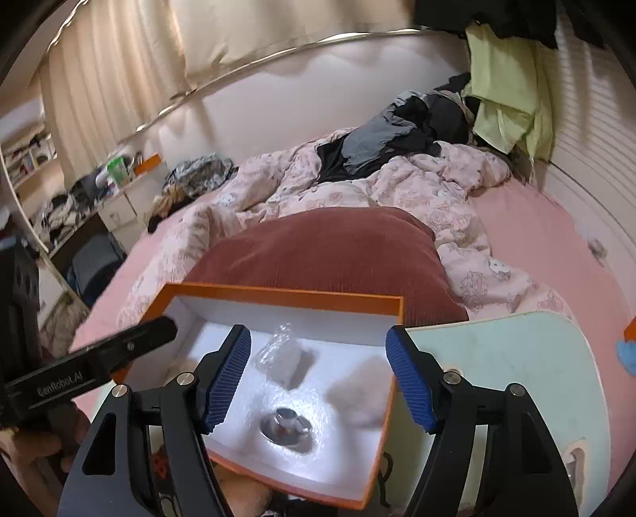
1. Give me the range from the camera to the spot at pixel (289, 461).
135 millimetres.
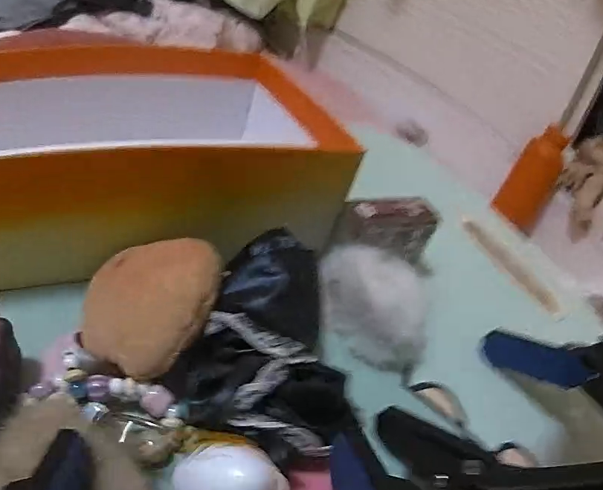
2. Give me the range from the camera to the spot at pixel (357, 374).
186 millimetres.
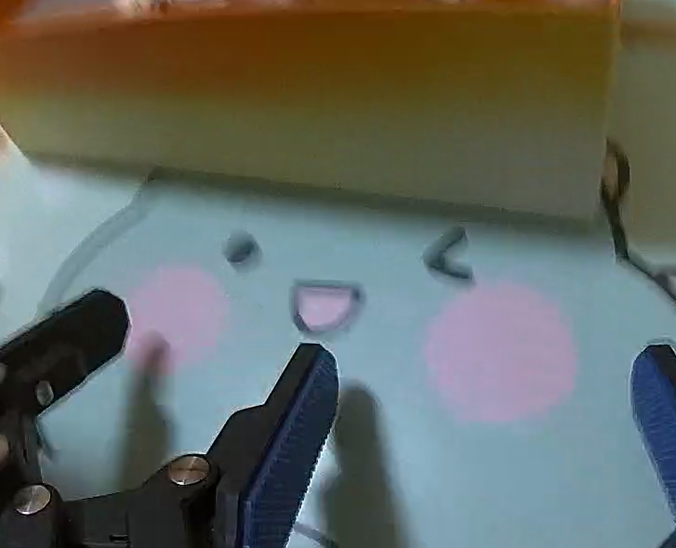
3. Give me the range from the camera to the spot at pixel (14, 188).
213 millimetres.
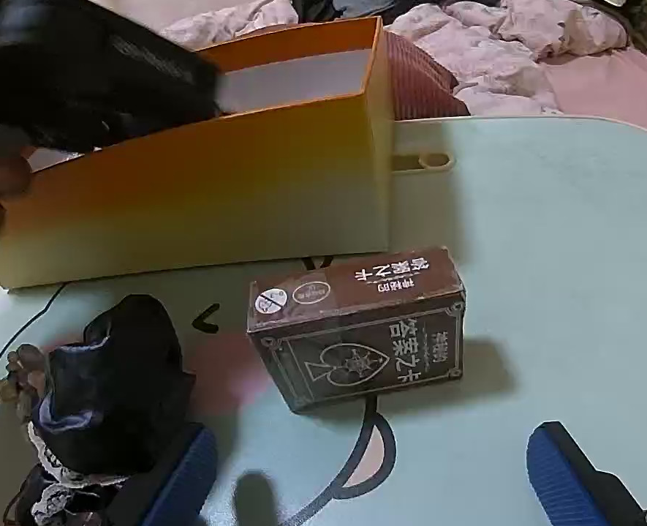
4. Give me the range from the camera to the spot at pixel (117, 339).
116 millimetres.
